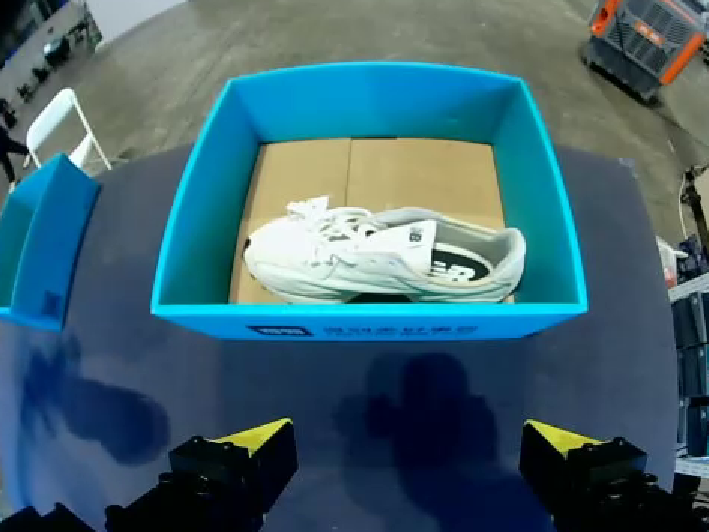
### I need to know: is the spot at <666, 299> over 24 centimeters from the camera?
Yes.

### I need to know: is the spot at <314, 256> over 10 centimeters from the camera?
Yes.

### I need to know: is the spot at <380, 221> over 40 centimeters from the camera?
No.

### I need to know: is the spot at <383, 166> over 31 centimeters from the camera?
Yes.

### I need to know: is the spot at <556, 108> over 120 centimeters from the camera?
Yes.

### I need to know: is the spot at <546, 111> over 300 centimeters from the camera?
No.

